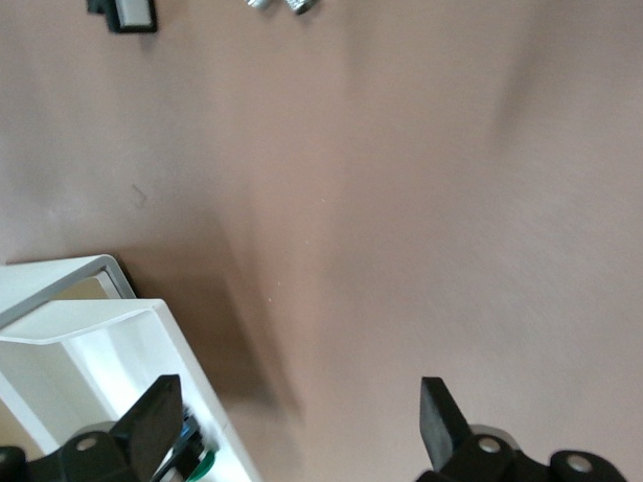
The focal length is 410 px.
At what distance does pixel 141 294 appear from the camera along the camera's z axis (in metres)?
0.497

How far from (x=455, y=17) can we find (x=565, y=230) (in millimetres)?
134

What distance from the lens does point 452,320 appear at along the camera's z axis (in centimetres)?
29.5

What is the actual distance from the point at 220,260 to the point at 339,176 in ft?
0.549

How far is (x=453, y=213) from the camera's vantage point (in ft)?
0.852

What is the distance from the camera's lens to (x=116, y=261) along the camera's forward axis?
481 millimetres

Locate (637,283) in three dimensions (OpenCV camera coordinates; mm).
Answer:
(178, 24, 224)

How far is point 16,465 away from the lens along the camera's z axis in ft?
0.326

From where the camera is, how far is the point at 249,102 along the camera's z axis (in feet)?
0.982

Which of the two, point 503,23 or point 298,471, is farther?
point 298,471

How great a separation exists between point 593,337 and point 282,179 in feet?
0.777

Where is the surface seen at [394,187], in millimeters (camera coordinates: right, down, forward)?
(49, -36, 272)

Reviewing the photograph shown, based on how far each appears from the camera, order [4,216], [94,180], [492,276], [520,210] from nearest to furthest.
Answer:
[520,210], [492,276], [94,180], [4,216]

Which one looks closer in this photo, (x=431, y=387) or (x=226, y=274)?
(x=431, y=387)

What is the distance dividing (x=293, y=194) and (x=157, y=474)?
0.290 m

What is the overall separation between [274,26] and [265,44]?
1.4cm

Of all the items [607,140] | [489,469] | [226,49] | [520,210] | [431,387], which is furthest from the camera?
[226,49]

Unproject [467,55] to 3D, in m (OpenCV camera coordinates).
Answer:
(0.079, -0.100, 0.218)

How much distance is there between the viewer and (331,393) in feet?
1.312

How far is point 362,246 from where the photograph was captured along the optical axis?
306mm

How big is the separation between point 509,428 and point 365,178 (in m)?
0.225

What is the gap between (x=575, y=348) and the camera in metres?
0.258

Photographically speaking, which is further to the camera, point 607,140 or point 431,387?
point 607,140
